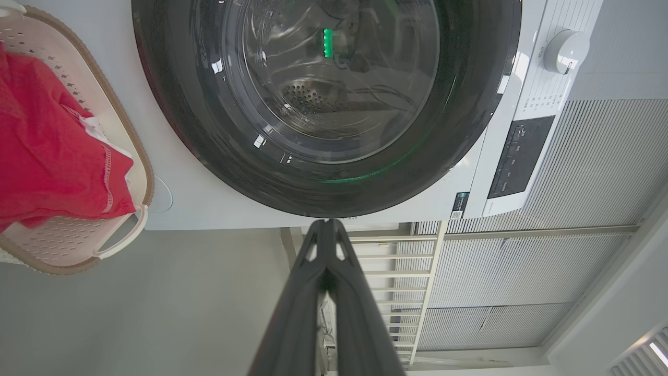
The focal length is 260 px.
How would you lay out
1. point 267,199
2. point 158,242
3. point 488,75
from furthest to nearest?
point 158,242, point 267,199, point 488,75

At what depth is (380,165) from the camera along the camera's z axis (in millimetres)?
398

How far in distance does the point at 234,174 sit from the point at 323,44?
0.757 ft

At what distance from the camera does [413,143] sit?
1.241 feet

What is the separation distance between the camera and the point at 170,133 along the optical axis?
15.58 inches

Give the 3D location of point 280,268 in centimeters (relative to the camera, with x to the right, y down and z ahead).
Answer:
(-32.9, 51.8, 152.5)

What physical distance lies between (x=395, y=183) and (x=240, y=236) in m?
0.799

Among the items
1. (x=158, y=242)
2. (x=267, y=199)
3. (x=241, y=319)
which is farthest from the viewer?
(x=241, y=319)

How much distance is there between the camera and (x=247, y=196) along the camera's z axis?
0.415m

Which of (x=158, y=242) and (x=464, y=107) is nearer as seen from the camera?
(x=464, y=107)

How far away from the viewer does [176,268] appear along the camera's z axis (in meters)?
0.627

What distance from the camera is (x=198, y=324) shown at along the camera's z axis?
0.702m

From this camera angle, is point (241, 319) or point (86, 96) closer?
point (86, 96)

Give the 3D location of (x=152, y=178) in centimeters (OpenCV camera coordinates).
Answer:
(-30.5, -0.6, 41.4)

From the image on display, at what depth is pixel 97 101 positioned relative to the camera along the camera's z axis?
0.345 meters

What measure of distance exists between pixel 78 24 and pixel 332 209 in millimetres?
435

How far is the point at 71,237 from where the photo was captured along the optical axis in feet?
1.074

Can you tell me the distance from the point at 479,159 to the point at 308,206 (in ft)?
0.954

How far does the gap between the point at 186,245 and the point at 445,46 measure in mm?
733

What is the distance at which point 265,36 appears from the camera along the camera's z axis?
0.343 meters

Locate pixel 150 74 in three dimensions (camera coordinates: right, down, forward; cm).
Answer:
(-23.6, -13.8, 31.3)

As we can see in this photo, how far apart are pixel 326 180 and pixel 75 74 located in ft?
1.234

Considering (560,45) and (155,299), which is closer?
(560,45)
